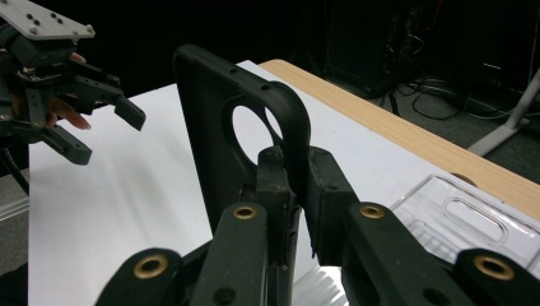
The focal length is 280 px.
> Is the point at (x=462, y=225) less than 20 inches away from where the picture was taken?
Yes.
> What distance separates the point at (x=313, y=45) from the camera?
64.5 inches.
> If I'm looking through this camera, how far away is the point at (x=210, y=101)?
4.2 inches.
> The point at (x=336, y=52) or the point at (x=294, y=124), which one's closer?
The point at (x=294, y=124).
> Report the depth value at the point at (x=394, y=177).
15.0 inches.
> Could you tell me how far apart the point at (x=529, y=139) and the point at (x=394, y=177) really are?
58.9 inches.
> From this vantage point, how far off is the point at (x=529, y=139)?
53.8 inches.
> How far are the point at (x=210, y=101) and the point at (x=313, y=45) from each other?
65.9 inches.
